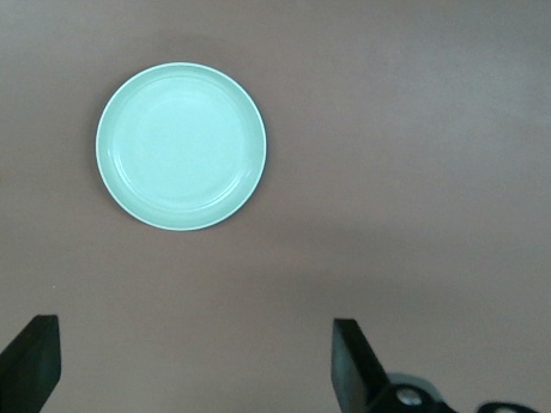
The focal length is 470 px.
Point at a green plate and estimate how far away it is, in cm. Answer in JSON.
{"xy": [181, 131], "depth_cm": 56.2}
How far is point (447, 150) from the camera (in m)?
0.599
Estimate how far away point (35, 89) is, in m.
0.542
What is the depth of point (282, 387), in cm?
62.1
